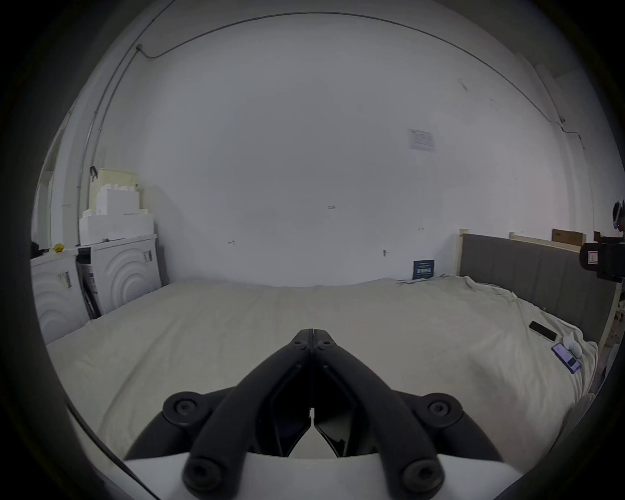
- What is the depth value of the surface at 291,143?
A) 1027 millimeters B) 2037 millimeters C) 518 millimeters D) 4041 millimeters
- A
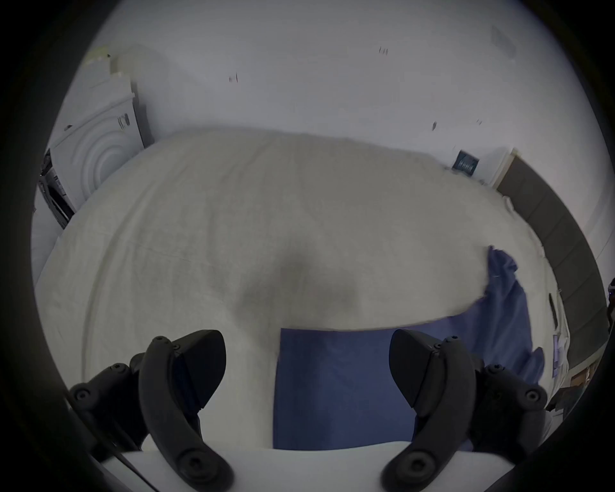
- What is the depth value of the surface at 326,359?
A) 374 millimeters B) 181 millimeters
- B
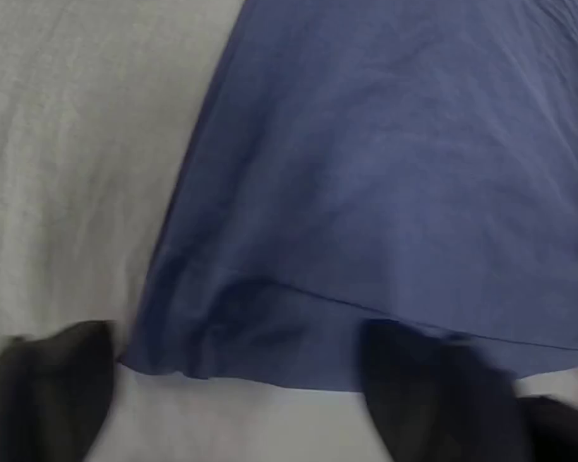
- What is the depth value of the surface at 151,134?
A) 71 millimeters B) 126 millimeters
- B
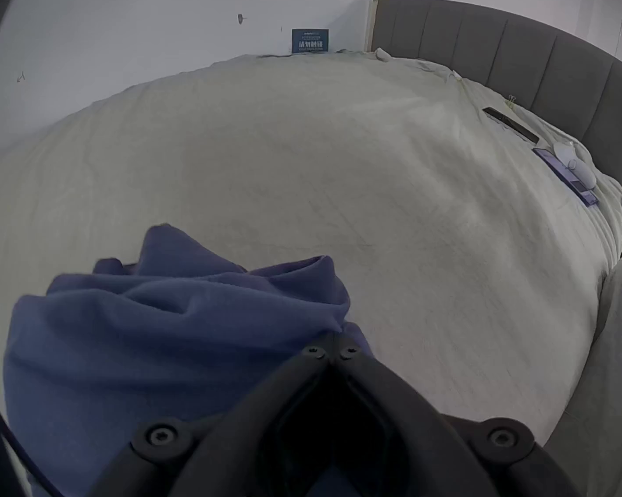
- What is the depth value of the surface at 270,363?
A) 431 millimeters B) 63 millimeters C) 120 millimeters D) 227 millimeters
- C
